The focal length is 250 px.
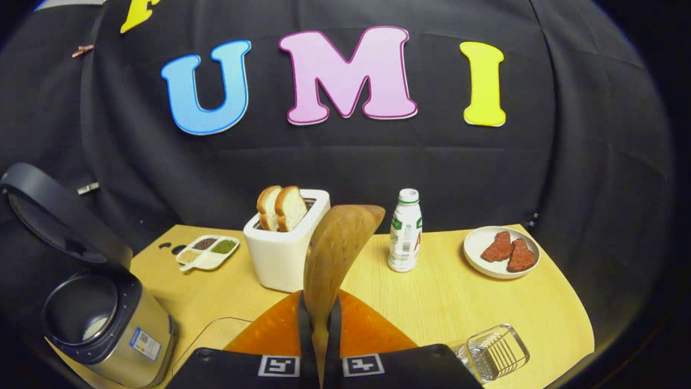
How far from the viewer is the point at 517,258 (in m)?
0.431

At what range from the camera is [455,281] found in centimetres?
44.0

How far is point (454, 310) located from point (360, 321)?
37.2 centimetres

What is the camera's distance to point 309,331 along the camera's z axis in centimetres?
9.2

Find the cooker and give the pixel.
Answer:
(109, 324)

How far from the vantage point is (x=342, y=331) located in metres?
0.092

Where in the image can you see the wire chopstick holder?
(496,351)

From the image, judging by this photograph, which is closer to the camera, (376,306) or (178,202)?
(376,306)

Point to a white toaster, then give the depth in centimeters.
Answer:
(286,250), 39.9 centimeters

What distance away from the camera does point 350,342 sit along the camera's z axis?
0.272ft

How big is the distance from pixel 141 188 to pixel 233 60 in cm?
57.6

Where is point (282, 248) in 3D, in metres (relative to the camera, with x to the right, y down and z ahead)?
(-0.106, 0.108, 0.397)

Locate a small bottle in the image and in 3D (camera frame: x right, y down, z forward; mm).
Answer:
(407, 230), at (120, 80, 451)

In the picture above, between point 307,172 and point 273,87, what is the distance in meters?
0.302

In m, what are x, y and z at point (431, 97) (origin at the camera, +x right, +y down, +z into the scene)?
(0.255, -0.310, 0.611)

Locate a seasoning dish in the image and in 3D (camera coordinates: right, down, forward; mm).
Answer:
(206, 250), at (-374, 180, 566)

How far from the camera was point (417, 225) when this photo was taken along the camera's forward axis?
0.450 metres

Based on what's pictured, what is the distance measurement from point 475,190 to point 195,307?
2.818 ft

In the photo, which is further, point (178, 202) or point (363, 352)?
point (178, 202)

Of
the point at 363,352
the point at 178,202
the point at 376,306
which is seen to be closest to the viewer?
the point at 363,352

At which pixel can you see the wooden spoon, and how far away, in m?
(336, 250), 0.105 m

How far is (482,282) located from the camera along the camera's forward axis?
16.44 inches

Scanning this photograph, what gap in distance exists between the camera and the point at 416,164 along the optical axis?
27.09 inches
